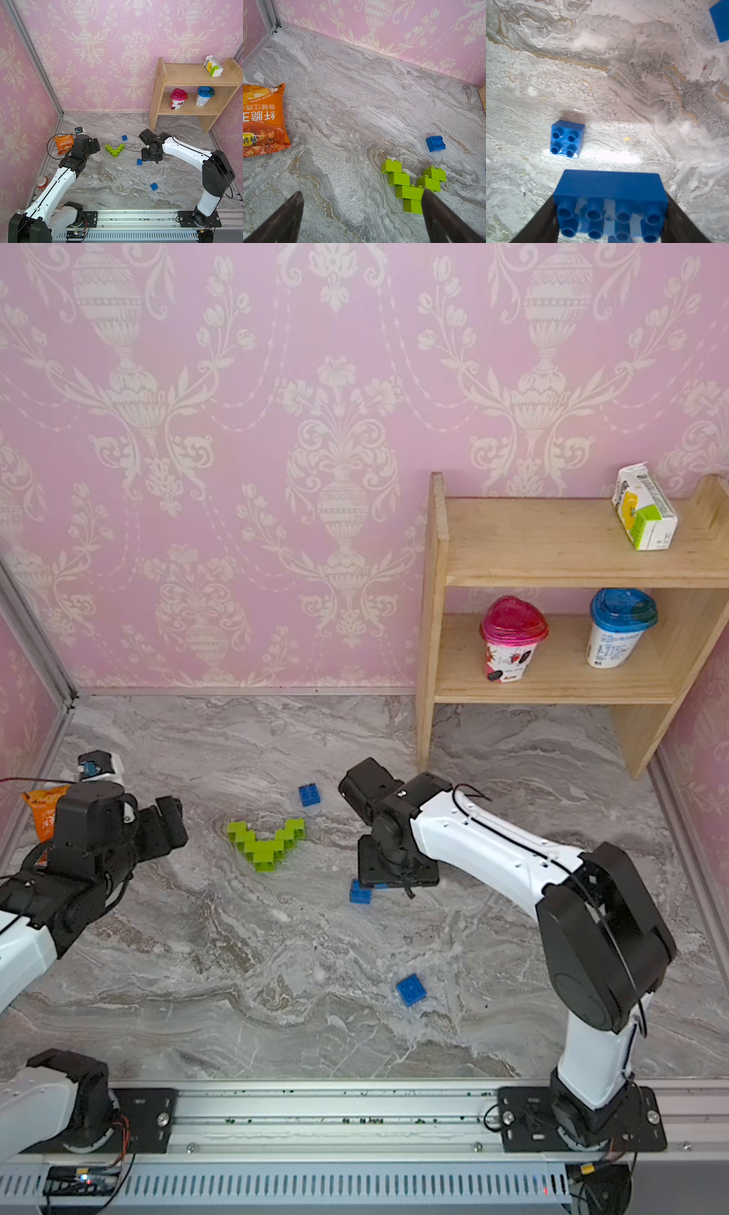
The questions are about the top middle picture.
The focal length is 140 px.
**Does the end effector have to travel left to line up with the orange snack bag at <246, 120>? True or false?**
true

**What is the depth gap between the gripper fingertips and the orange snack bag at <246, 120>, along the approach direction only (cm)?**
14.4 centimetres

